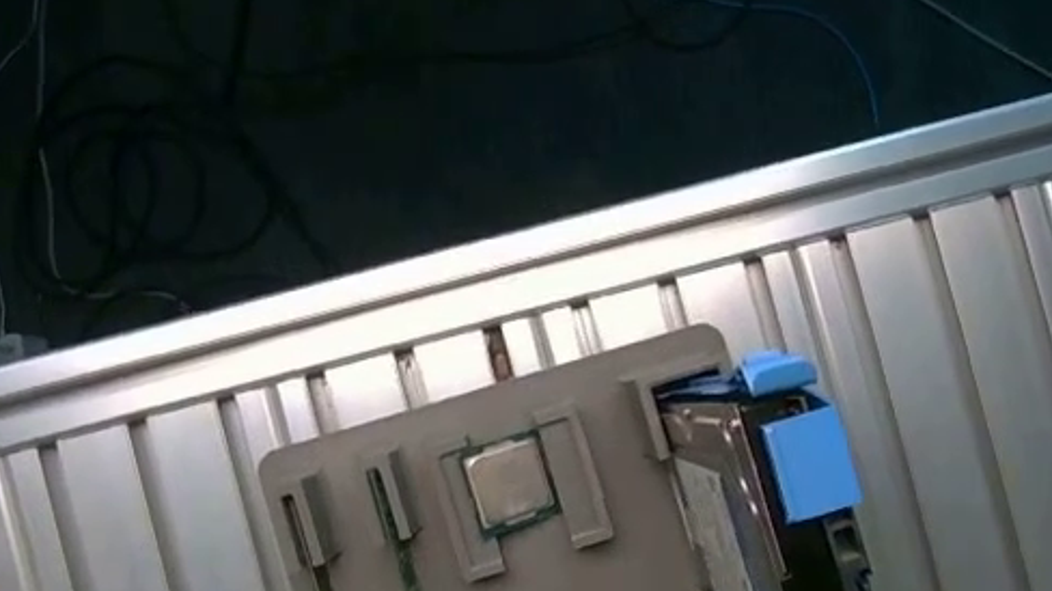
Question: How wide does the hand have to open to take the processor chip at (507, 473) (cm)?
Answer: 3.2 cm

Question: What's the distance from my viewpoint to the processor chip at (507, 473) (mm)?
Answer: 355 mm

